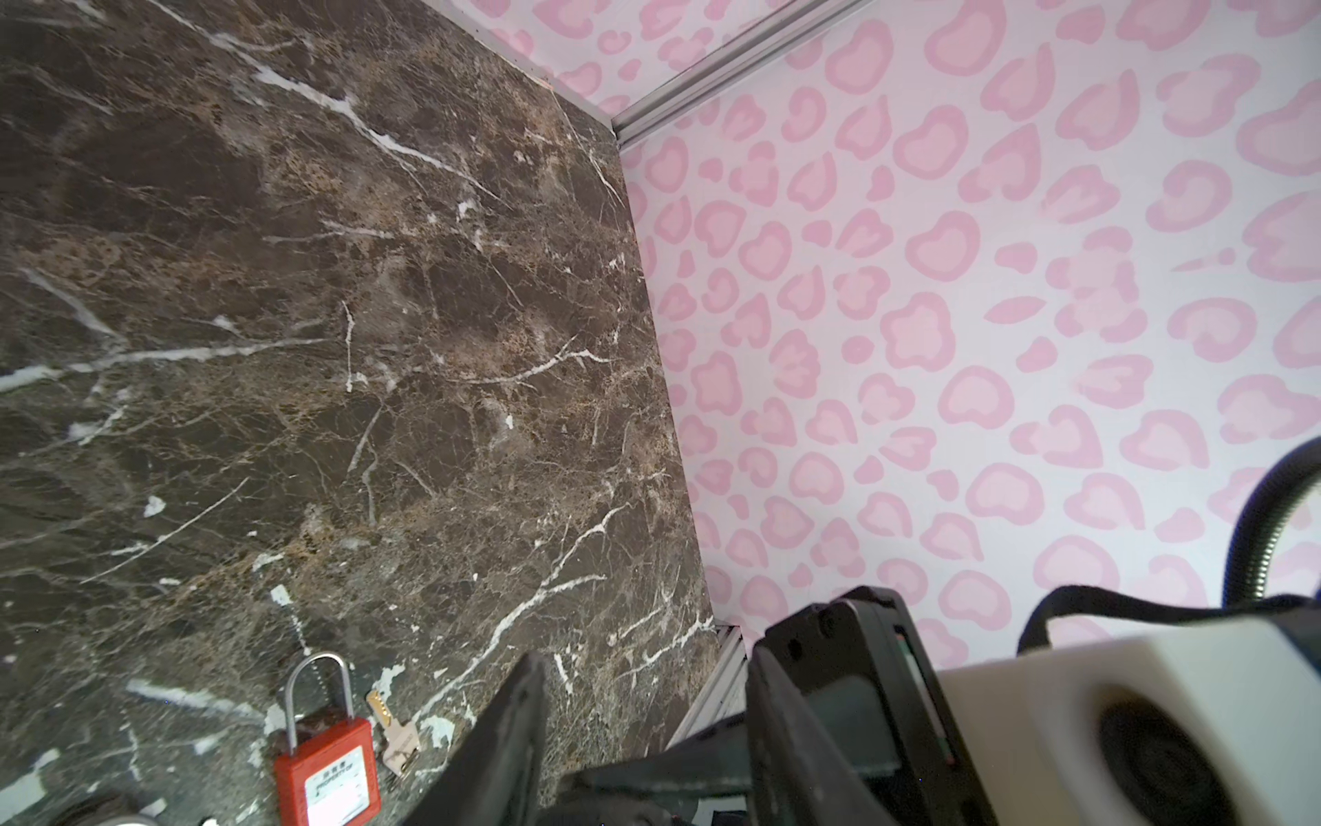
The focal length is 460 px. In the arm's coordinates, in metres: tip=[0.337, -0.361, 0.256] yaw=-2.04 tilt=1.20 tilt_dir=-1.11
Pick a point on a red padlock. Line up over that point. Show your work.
Red padlock: pixel (327, 789)
Going straight down, the gripper lands at: (198, 642)
Error right in the picture ≈ 0.063 m
Error up in the picture ≈ -0.065 m
Picture right, in the arm's axes = (cos(yaw), sin(yaw)) = (cos(-2.04), sin(-2.04)) = (-0.452, -0.892)
Picture up, in the arm's axes = (-sin(yaw), cos(yaw)) = (0.892, -0.452)
Move = error right × picture right + error up × picture up = 0.063 × (-0.452, -0.892) + (-0.065) × (0.892, -0.452) = (-0.086, -0.027) m
Goal = tip + move = (0.337, -0.361) + (-0.086, -0.027) = (0.251, -0.388) m
Distance to move = √((-0.086)² + (-0.027)²) = 0.090 m
Already lined up (within 0.02 m)? 0.090 ≥ 0.02, so no
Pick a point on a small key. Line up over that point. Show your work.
Small key: pixel (401, 732)
Going straight down, the gripper lands at: (198, 642)
Error right in the picture ≈ 0.109 m
Error up in the picture ≈ -0.052 m
Picture right, in the arm's axes = (cos(yaw), sin(yaw)) = (cos(-2.04), sin(-2.04)) = (-0.452, -0.892)
Picture up, in the arm's axes = (-sin(yaw), cos(yaw)) = (0.892, -0.452)
Move = error right × picture right + error up × picture up = 0.109 × (-0.452, -0.892) + (-0.052) × (0.892, -0.452) = (-0.096, -0.074) m
Goal = tip + move = (0.337, -0.361) + (-0.096, -0.074) = (0.241, -0.435) m
Distance to move = √((-0.096)² + (-0.074)²) = 0.121 m
Already lined up (within 0.02 m)? 0.121 ≥ 0.02, so no
